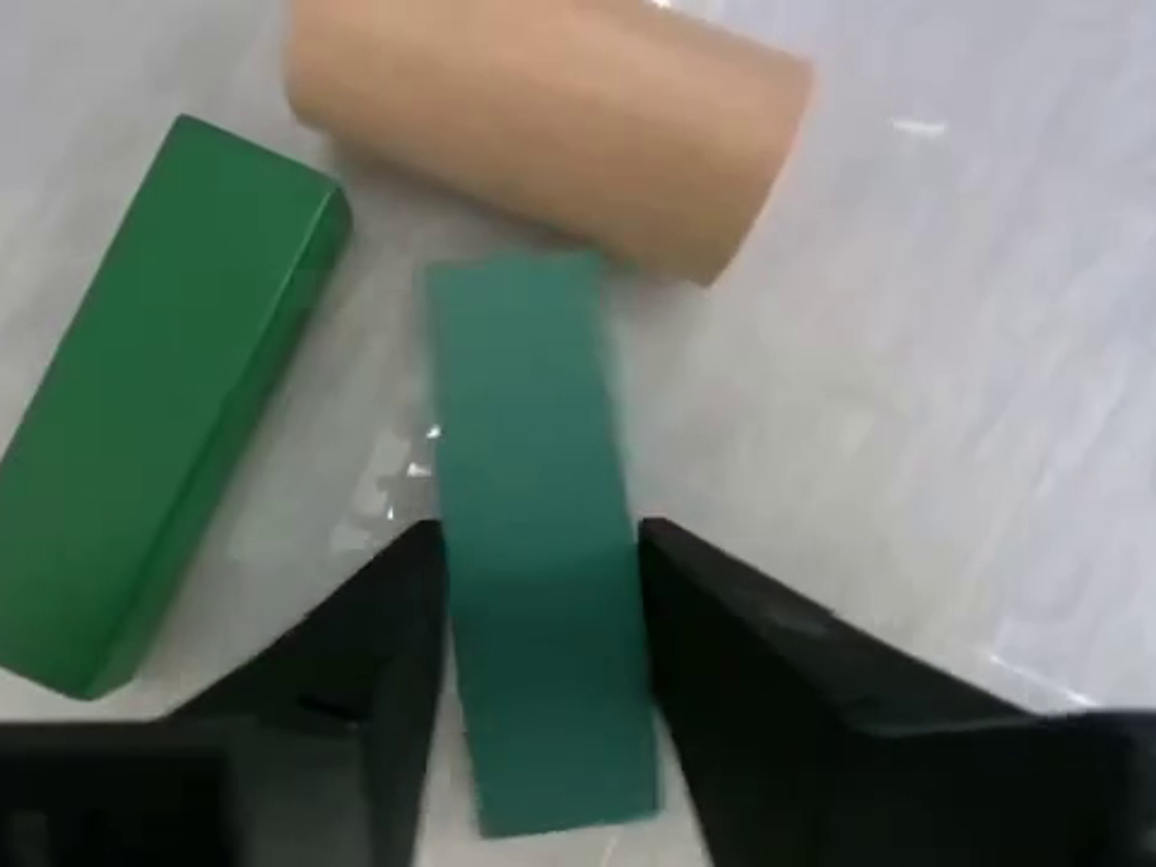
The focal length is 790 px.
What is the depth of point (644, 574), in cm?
9.9
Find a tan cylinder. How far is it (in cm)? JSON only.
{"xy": [598, 111], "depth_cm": 8.6}
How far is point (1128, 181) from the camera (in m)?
0.11
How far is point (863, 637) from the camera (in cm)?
7.2
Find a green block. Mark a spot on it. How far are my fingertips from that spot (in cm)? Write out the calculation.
Where the fingertips would meet: at (559, 562), depth ≈ 10.9 cm
Green block: at (133, 434), depth ≈ 9.4 cm
Ahead = object depth - fingertip depth = 9.4 - 10.9 = -1.5 cm
Right of the fingertips ≈ -5.3 cm
Down from the fingertips ≈ -1.8 cm
Total distance = √(ahead² + right² + down²) = √((-1.5)² + (-5.3)² + (-1.8)²) = 5.8 cm
